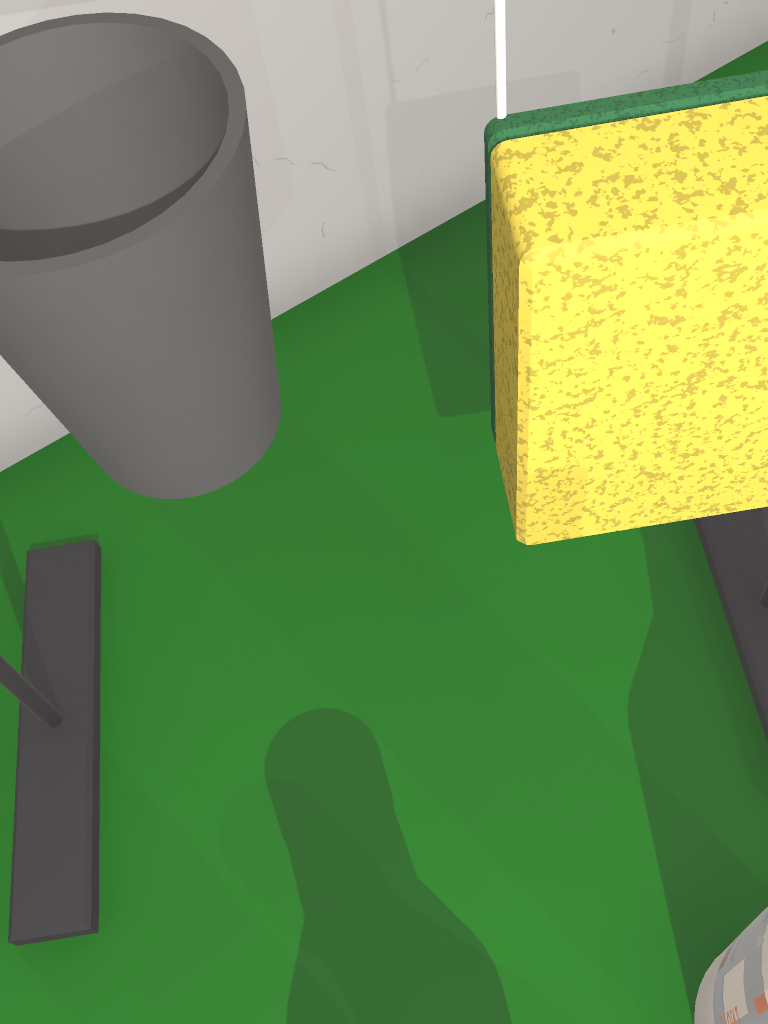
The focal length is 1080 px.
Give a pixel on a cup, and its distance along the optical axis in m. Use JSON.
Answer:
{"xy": [152, 296], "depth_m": 0.181}

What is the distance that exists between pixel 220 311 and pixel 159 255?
24mm

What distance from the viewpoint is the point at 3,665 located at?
0.372m

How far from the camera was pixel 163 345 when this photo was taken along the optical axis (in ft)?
0.634

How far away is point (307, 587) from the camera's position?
0.452 meters

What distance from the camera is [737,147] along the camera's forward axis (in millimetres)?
194

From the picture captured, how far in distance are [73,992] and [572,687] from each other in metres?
0.212

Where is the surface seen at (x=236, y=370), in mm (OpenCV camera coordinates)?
(-29, -28, 215)

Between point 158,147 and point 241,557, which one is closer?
point 158,147

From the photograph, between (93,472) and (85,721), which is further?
(93,472)

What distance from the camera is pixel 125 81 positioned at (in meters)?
0.209

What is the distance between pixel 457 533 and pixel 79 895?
203mm

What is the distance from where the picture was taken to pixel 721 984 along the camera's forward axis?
1.015 ft

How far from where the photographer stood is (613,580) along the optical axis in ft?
1.438

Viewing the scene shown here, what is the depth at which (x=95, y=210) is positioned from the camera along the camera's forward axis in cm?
23.1

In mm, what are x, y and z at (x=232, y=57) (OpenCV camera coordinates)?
(-58, -174, 412)

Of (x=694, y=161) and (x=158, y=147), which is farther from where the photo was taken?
(x=158, y=147)

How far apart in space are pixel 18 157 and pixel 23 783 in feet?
0.879
